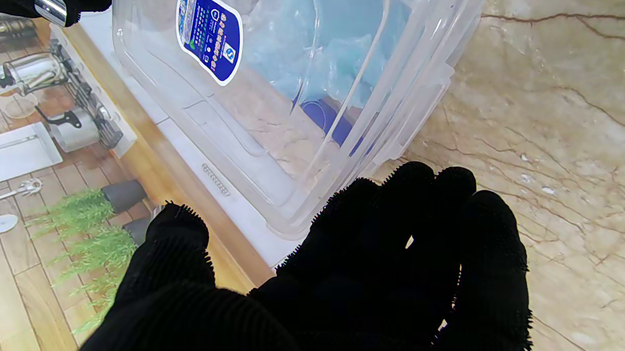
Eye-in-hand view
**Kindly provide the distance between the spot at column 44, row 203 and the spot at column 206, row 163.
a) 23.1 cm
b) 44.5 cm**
a

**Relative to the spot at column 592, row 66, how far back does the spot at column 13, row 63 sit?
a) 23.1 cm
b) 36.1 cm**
b

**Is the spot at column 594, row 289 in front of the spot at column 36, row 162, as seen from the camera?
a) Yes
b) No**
a

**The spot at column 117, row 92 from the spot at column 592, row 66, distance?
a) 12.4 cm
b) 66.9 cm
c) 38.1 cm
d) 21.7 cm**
b

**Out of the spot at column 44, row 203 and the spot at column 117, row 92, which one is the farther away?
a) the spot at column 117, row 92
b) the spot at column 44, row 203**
a

